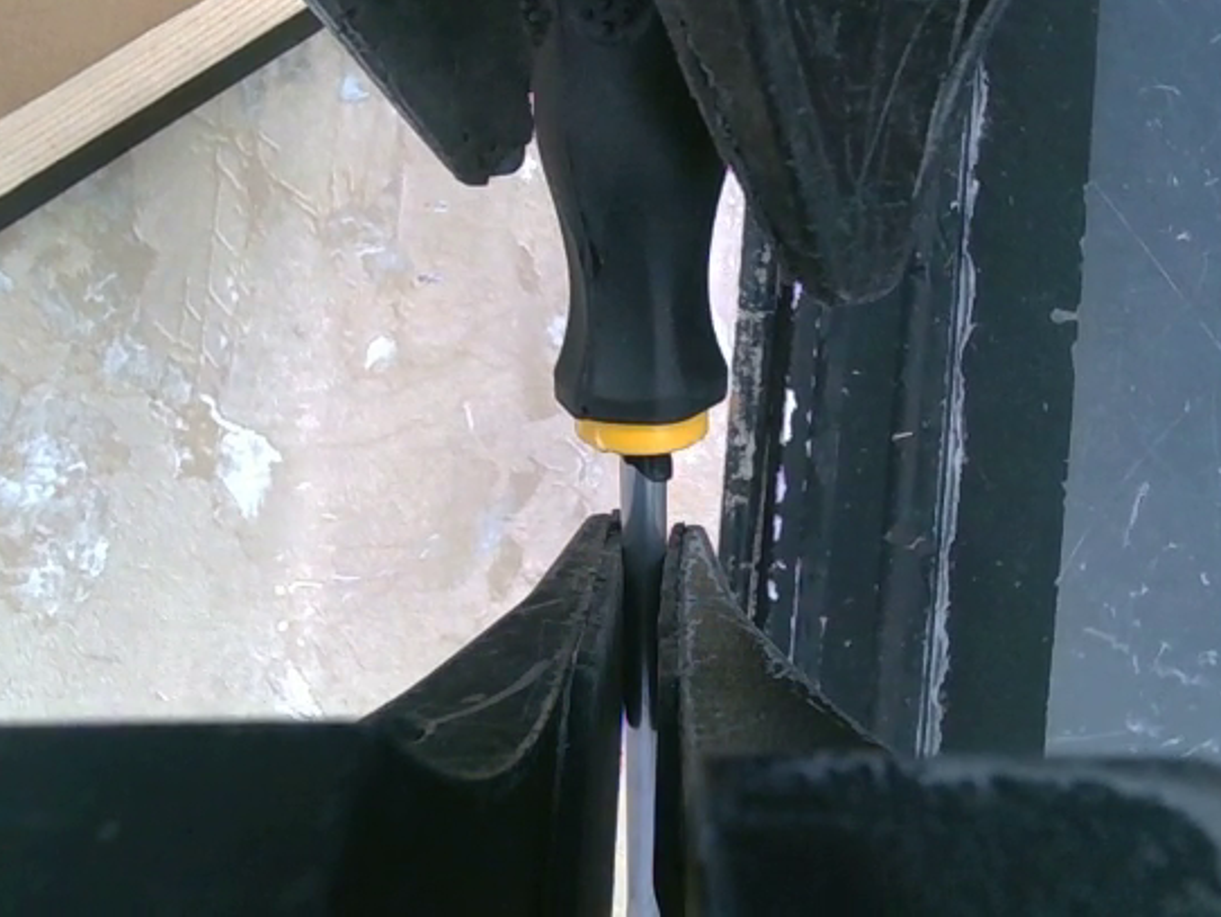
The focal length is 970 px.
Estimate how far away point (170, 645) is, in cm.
26.0
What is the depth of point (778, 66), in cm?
7.5
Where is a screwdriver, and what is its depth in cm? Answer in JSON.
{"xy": [629, 161], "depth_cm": 10.0}
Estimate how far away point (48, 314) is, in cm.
25.3
